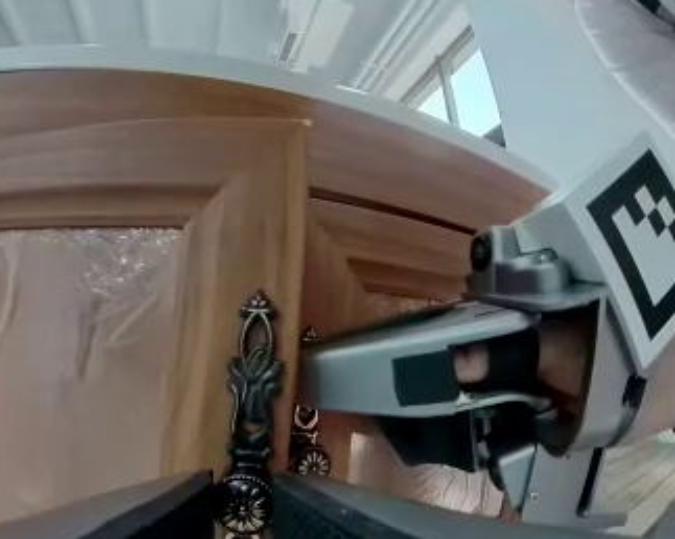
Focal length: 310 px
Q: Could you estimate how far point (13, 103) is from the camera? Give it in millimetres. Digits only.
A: 142
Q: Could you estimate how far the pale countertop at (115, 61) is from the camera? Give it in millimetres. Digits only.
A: 177
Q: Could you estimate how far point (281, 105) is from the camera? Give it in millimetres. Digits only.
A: 224
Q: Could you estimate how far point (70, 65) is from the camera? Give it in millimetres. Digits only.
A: 161
